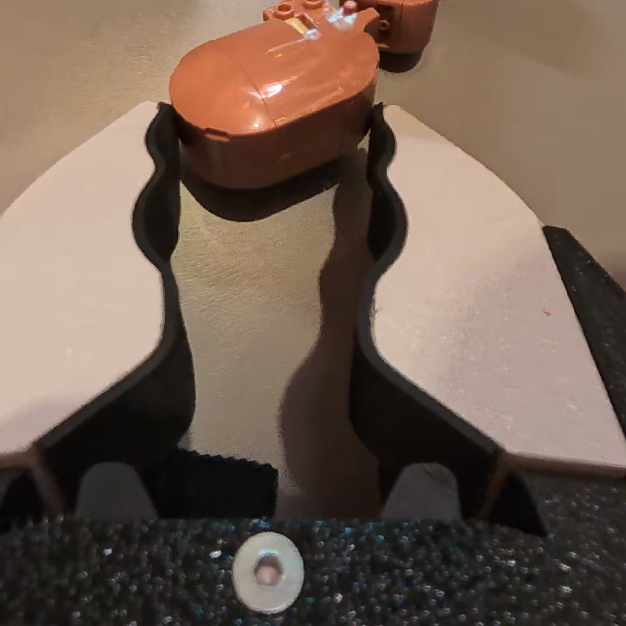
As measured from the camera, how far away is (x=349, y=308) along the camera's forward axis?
154 mm

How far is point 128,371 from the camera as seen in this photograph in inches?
2.81

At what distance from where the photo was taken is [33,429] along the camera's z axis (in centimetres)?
6.6

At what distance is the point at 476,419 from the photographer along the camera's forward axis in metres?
0.071

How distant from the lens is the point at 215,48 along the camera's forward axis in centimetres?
12.0

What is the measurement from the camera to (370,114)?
12.9 centimetres

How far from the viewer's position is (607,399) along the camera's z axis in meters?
0.074

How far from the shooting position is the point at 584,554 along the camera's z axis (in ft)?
0.206
